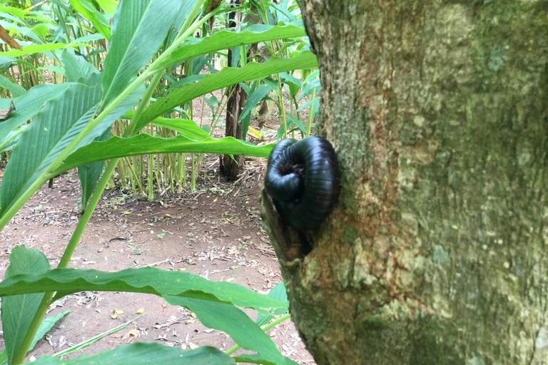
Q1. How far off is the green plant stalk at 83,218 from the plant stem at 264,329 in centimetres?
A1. 21.6cm.

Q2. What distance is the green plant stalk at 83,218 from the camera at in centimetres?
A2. 42.3cm.

